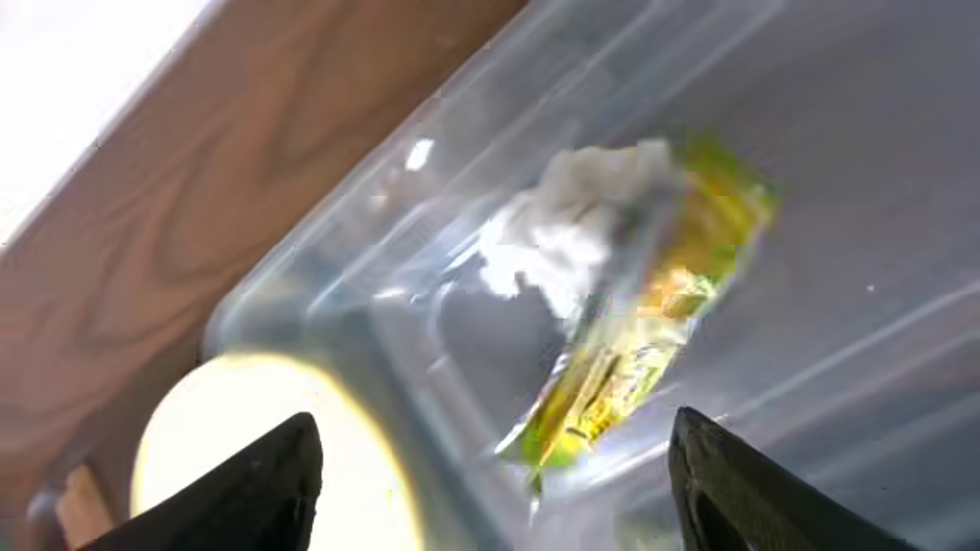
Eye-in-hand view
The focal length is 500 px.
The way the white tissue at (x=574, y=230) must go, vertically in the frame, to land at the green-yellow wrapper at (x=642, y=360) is down.
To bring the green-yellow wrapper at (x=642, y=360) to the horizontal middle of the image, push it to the left.
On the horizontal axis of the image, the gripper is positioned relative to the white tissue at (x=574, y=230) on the left.
